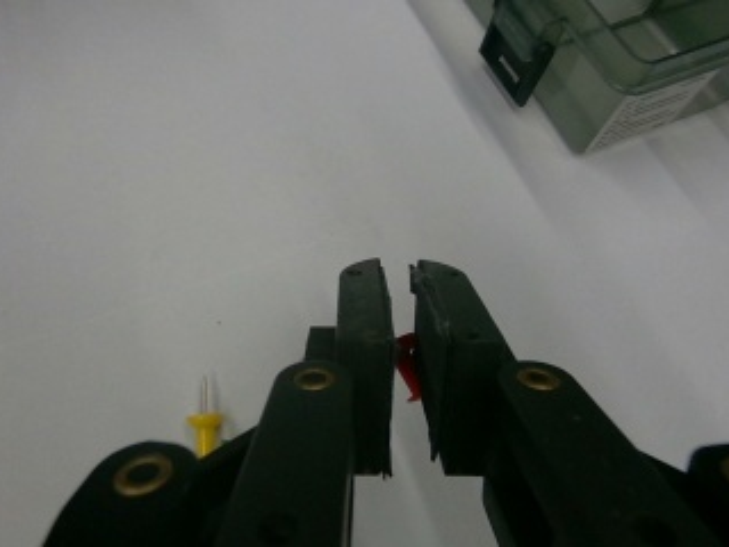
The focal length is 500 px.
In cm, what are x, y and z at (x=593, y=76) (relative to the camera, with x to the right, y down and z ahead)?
(6.5, -5.6, 14.1)

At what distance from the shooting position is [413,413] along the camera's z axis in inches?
4.80

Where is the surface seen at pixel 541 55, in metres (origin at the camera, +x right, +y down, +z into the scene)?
(0.053, -0.066, 0.149)

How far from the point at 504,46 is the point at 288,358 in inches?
4.85

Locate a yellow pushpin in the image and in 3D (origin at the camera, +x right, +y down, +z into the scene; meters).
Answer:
[206, 425], at (-0.041, 0.039, 0.127)

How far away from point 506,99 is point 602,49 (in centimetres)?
4.4

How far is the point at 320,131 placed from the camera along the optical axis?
16.7 centimetres

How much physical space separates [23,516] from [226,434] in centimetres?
5.2

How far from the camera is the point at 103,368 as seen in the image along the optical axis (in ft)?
0.438

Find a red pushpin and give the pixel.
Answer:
[404,368]

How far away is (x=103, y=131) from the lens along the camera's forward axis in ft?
0.540

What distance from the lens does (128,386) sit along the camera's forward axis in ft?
0.433

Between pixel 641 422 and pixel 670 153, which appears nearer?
pixel 641 422

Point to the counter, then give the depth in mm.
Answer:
[105,172], 158 mm

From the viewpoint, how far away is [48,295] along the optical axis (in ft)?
0.464

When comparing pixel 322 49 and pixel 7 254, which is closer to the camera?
pixel 7 254

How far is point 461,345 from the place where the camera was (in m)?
0.075

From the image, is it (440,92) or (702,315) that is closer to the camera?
(702,315)

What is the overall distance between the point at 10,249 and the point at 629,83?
0.182 metres

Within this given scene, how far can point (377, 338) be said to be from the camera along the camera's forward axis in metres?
0.077
